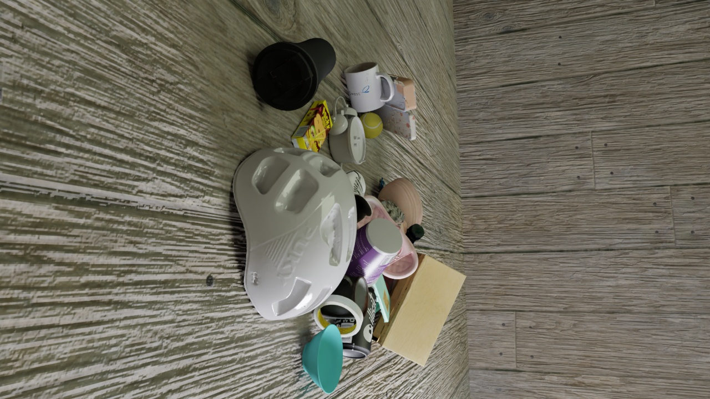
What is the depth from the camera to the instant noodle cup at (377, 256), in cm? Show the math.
Opposite edges: (392, 222), (366, 282)
Physical span across the line of sight ~ 13.6 cm
Apparent span = sqrt((392 - 366)**2 + (282 - 222)**2) = 65 px
Focal length ~ 510 px
Distance from the camera = focal length * physical span / apparent span = 510 * 13.6 / 65 = 106.7 cm
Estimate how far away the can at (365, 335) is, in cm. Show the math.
Opposite edges: (367, 287), (356, 359)
Physical span across the line of sight ~ 15.3 cm
Apparent span = sqrt((367 - 356)**2 + (359 - 287)**2) = 73 px
Distance from the camera = focal length * physical span / apparent span = 510 * 15.3 / 73 = 106.9 cm
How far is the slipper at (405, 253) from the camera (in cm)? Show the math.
Opposite edges: (365, 196), (406, 277)
Physical span across the line of sight ~ 21.4 cm
Apparent span = sqrt((406 - 365)**2 + (277 - 196)**2) = 91 px
Distance from the camera = focal length * physical span / apparent span = 510 * 21.4 / 91 = 119.9 cm
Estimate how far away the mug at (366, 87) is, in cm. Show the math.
Opposite edges: (364, 62), (375, 110)
Physical span across the line of sight ~ 11.8 cm
Apparent span = sqrt((375 - 364)**2 + (110 - 62)**2) = 49 px
Distance from the camera = focal length * physical span / apparent span = 510 * 11.8 / 49 = 122.8 cm
